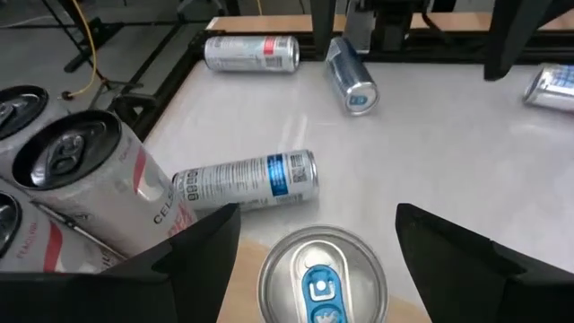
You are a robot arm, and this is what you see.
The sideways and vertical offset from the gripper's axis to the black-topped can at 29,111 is 166 mm to the left and 26 mm up.
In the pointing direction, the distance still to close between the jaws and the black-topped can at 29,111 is 75 mm.
